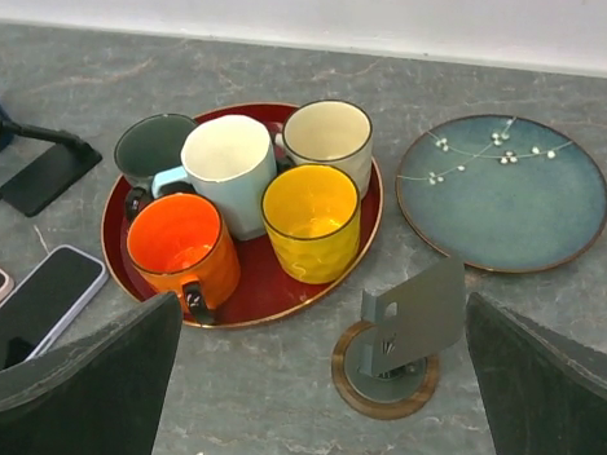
- Estimate how far from the lens point column 403, row 428 is.
A) 1441 mm
B) 768 mm
C) 410 mm
- C
- What distance is point column 3, row 291 from the camera at?
A) 531 mm
B) 774 mm
- A
- Kindly provide the distance between point column 555, row 253 and point column 89, row 93.
A) 1769 mm
B) 2944 mm
C) 639 mm
D) 1063 mm
- C
- Point column 89, row 93 and point column 143, row 228: which is further from the camera?
A) point column 89, row 93
B) point column 143, row 228
- A
- What is the depth value of point column 555, row 253?
A) 147 mm
B) 83 mm
C) 261 mm
D) 464 mm
- D
